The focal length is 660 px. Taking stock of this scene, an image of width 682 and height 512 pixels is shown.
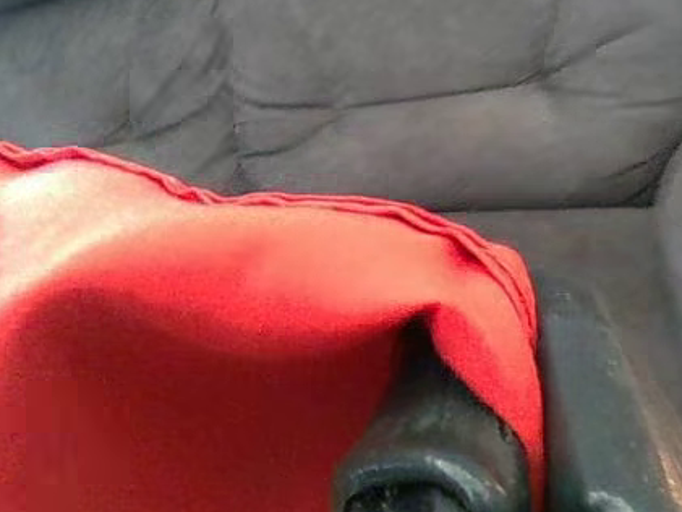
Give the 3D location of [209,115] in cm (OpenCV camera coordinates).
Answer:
(-15.9, -17.1, 80.5)

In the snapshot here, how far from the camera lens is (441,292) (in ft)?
0.21

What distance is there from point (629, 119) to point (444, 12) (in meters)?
0.20

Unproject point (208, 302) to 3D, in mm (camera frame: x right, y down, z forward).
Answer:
(-14, 5, 68)

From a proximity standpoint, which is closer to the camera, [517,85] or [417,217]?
[417,217]

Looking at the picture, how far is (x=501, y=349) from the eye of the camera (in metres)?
0.06

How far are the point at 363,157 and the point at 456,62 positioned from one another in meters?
0.14

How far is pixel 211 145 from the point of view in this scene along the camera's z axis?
0.81m

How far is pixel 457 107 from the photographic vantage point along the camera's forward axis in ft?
2.14

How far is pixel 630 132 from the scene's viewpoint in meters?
0.59

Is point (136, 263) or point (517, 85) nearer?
point (136, 263)

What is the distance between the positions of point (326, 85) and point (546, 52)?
23.8 centimetres

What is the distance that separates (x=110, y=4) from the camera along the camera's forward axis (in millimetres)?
810

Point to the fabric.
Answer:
(114, 396)

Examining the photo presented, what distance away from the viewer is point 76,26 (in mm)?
831

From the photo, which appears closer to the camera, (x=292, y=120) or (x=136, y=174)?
(x=136, y=174)

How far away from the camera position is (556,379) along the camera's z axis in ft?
0.20

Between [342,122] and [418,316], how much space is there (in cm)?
67.1
